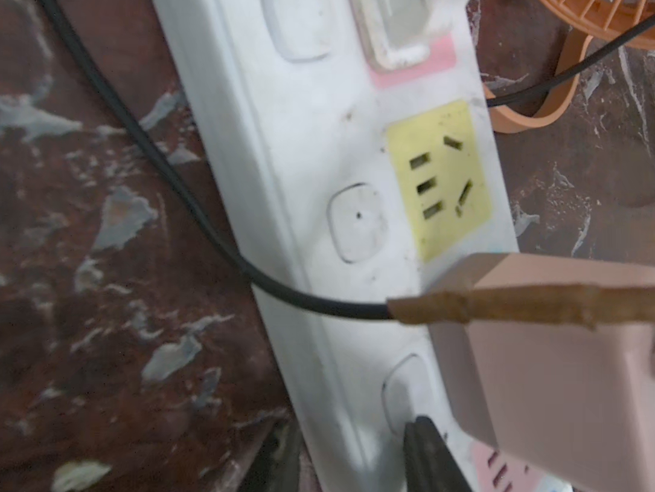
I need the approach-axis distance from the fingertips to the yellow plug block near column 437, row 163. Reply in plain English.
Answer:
Roughly 1.5 in.
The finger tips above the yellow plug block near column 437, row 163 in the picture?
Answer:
No.
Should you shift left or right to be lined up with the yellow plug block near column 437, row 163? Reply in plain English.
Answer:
From what I can see, right.
